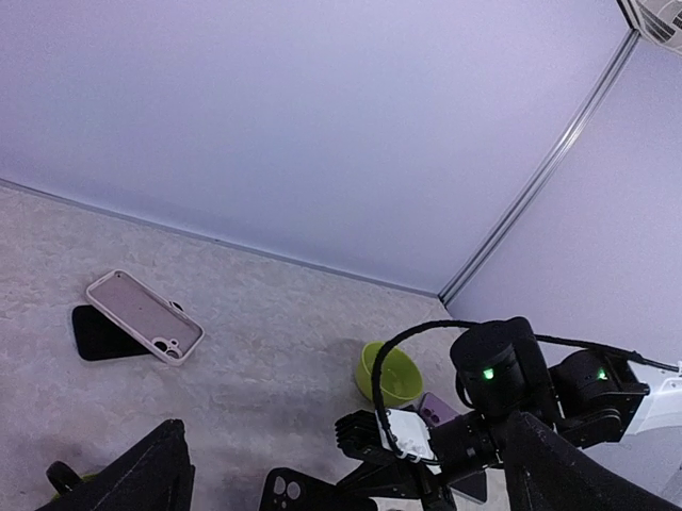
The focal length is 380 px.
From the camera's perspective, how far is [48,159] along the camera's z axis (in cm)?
46.9

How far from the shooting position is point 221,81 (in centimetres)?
51.2

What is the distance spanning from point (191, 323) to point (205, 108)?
326 mm

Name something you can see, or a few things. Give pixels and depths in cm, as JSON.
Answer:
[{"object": "covered phone", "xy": [99, 333], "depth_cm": 36.6}]

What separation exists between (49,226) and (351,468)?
0.541 metres

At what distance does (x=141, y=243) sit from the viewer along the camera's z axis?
53.5 centimetres

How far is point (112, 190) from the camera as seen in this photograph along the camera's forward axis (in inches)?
21.64

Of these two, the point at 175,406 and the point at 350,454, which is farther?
the point at 175,406

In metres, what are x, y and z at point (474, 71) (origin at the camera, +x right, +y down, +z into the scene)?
(0.256, -0.356, 0.639)

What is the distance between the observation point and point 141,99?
0.481 meters

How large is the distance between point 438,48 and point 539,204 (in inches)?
19.84

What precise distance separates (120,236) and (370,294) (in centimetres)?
50.7

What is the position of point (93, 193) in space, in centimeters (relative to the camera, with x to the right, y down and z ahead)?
(-42.4, -10.7, 53.8)

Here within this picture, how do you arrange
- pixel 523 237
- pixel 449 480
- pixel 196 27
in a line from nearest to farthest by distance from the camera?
pixel 449 480
pixel 196 27
pixel 523 237

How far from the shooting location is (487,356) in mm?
263

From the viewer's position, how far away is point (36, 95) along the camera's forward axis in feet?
1.318

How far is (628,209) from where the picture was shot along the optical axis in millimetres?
669

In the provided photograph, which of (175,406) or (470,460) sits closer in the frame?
(470,460)
